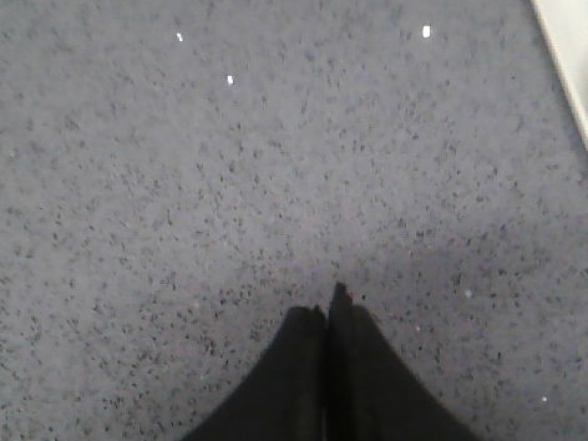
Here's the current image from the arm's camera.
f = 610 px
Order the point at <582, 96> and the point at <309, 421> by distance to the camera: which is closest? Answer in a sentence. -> The point at <309, 421> sits closer.
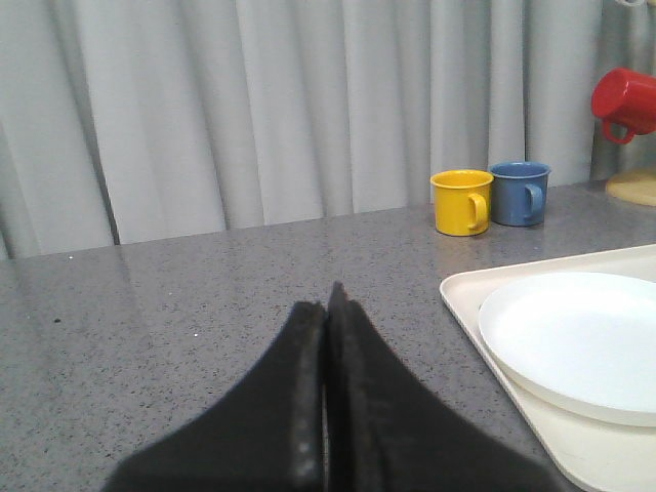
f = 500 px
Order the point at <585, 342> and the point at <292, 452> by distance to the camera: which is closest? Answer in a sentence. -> The point at <292, 452> sits closer.
